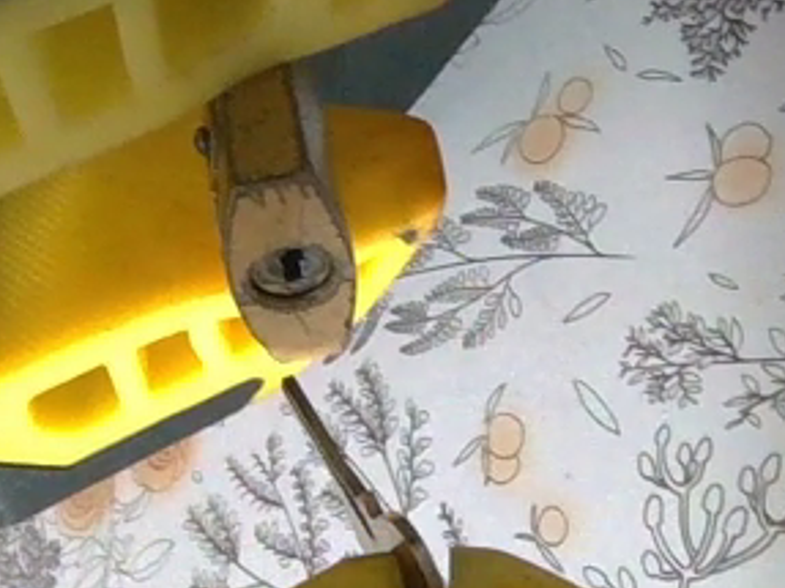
The small brass padlock seen at (283, 222) is roughly 11 mm across.
The small brass padlock seen at (283, 222) sits 99 mm from the camera.
